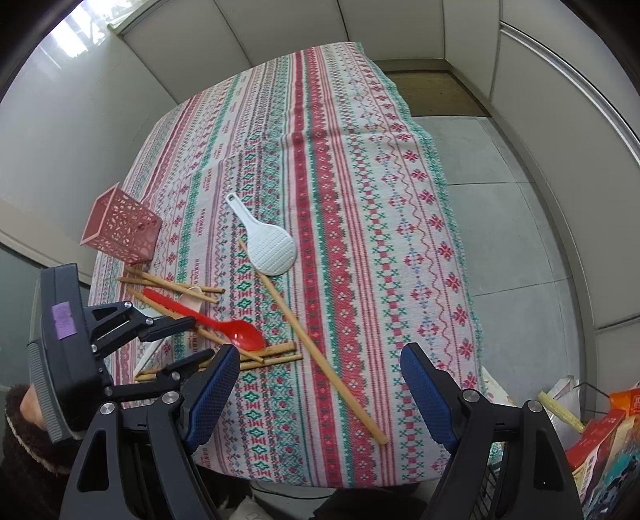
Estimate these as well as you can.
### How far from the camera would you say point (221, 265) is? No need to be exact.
Estimated at 25cm.

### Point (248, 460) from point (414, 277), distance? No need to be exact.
~23cm

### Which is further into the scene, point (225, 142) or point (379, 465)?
Point (225, 142), it's more distant.

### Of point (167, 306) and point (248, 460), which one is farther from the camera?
That would be point (167, 306).

